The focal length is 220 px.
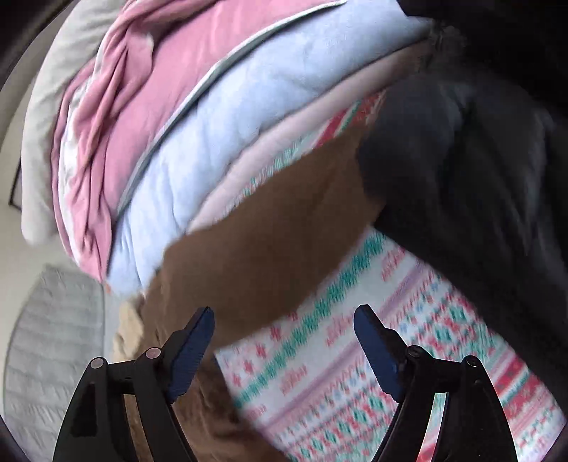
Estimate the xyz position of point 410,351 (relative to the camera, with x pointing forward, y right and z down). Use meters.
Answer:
(0.064, 0.048, 0.040)

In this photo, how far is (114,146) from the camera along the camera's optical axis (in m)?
0.231

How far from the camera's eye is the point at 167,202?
27.4 centimetres

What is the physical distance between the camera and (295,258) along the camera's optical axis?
17.3cm

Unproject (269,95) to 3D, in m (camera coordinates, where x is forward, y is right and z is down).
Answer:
(0.186, -0.015, -0.156)

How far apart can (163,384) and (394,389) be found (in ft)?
0.261

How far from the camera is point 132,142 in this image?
234mm

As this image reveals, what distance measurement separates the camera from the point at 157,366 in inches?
2.33

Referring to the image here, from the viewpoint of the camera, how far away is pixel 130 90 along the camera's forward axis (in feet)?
0.585

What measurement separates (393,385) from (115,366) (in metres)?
0.105

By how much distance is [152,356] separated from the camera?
62mm

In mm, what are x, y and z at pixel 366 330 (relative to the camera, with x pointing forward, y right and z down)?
(87, 37, 38)

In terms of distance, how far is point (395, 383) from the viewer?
2.23 inches

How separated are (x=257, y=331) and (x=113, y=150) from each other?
33.5cm

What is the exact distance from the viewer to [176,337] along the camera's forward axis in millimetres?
76

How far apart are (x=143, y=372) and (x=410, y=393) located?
0.087 meters
